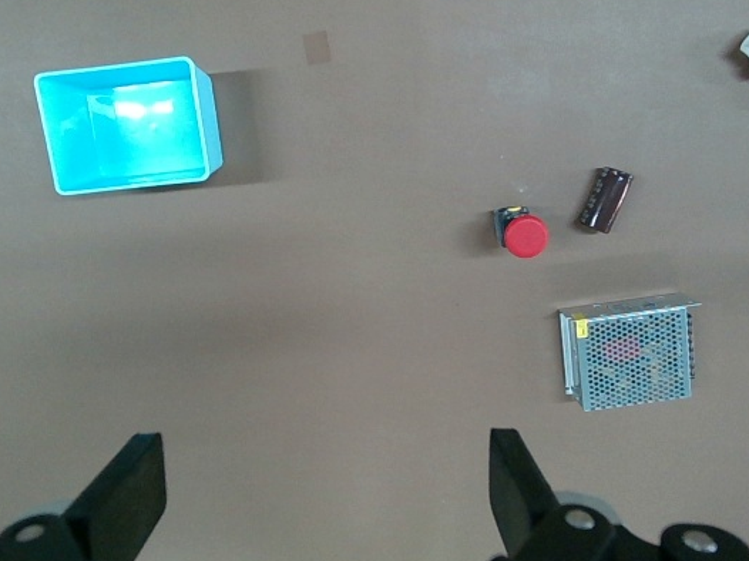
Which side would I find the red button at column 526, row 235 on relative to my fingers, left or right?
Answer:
Easy: right.
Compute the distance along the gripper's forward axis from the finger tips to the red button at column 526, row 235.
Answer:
Around 13.0 inches forward.
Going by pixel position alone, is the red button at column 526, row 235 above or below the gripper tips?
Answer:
In the picture, the red button at column 526, row 235 is above the gripper tips.
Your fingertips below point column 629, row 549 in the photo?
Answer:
No.
